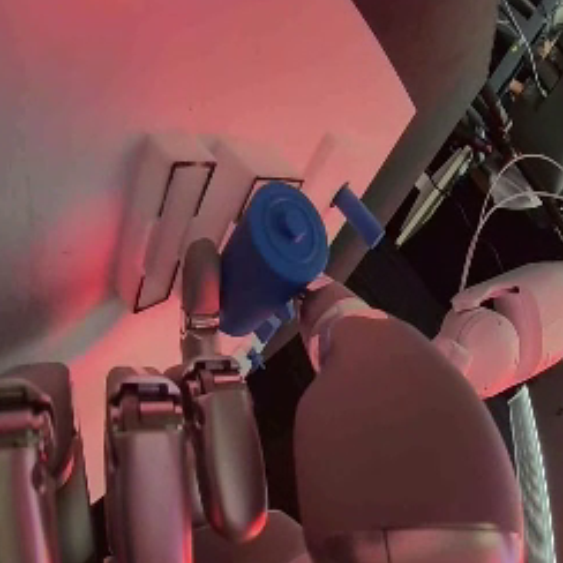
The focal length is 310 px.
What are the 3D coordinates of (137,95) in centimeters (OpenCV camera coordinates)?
(-3.9, -4.3, 7.7)

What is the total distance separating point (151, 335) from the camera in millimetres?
163

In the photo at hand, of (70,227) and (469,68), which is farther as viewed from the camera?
(469,68)

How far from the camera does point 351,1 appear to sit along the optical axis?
0.119 meters

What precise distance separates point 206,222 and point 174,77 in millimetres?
46

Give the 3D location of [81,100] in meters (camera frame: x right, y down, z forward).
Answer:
(-0.049, -0.038, 0.065)

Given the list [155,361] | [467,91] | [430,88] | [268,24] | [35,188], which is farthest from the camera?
[467,91]

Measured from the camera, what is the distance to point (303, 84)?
0.131 m

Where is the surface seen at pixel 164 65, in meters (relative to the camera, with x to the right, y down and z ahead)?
(-0.032, -0.050, 0.078)

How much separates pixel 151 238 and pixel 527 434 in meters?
3.424

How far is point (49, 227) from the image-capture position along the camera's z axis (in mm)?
76

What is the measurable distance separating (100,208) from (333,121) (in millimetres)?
133

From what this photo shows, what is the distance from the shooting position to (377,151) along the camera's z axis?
0.863 ft

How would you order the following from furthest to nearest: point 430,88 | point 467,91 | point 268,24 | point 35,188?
point 467,91, point 430,88, point 268,24, point 35,188

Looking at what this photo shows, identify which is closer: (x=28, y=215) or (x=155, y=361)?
(x=28, y=215)

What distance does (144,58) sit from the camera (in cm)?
7.2

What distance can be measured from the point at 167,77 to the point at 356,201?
0.171 metres

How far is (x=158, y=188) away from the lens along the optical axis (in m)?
0.091

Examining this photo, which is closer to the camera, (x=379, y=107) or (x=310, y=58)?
(x=310, y=58)

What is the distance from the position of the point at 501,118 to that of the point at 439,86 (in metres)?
0.470

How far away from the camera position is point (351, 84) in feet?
0.533

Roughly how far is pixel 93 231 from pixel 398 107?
0.240 m

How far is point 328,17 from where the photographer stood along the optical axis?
0.380 ft
